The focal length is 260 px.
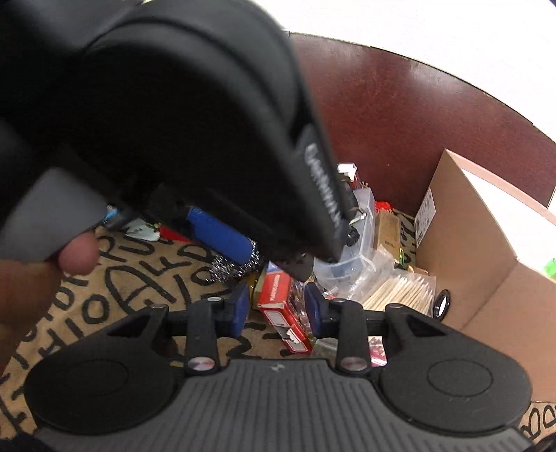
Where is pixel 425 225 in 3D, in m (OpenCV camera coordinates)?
(0.178, -0.003, 0.279)

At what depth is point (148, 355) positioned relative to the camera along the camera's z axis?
5.5cm

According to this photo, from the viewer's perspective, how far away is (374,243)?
0.715 ft

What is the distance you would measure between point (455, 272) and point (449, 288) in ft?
0.04

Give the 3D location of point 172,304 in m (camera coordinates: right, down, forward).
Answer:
(-0.083, 0.059, 0.181)

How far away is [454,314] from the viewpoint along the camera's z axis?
0.13 metres

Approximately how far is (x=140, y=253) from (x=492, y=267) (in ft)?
0.90

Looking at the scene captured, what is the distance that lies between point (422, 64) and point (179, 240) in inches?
15.00

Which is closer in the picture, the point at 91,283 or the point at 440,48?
the point at 91,283

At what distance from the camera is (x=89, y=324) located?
142 millimetres

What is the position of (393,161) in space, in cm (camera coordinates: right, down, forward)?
(16.5, -9.6, 34.3)

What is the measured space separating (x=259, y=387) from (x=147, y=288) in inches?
6.77

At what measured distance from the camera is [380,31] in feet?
0.95

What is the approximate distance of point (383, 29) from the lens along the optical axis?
0.29m

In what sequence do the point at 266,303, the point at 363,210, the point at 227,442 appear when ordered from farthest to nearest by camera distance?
1. the point at 363,210
2. the point at 266,303
3. the point at 227,442

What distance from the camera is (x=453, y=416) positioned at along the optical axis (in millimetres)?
33

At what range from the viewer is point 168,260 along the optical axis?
220 mm

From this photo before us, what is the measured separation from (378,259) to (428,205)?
6.48 inches

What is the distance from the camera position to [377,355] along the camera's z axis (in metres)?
0.14

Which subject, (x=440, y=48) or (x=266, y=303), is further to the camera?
(x=440, y=48)

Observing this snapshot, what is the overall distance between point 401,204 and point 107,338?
0.39 meters

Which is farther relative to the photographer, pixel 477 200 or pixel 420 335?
pixel 477 200

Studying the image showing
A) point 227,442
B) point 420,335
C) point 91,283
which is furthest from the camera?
point 91,283
